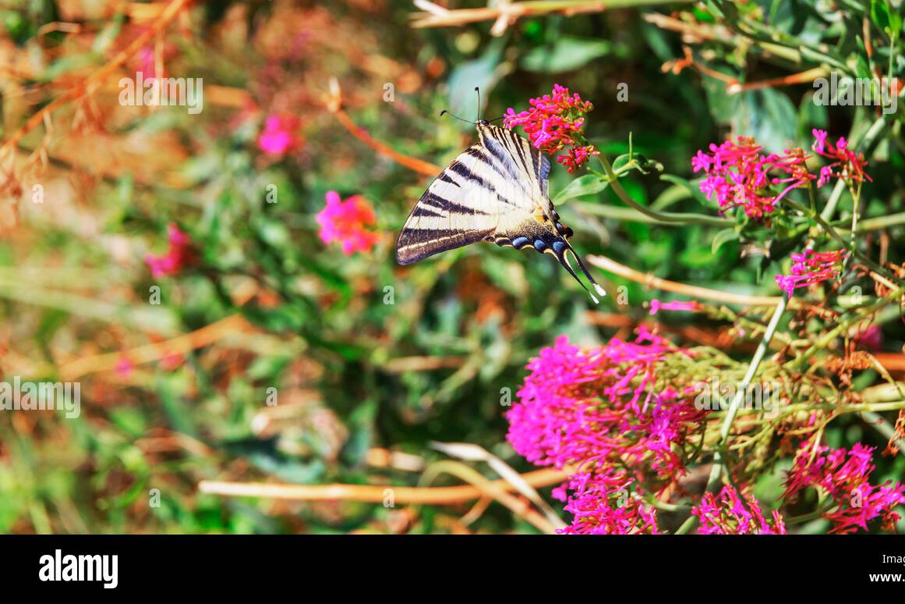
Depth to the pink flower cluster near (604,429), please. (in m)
It's about 0.357 meters away.
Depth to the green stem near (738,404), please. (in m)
It's about 0.341 meters away.
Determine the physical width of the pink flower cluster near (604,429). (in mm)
Best guess: 47 millimeters.
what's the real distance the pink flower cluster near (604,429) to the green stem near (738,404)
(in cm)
It's about 3.6 centimeters.
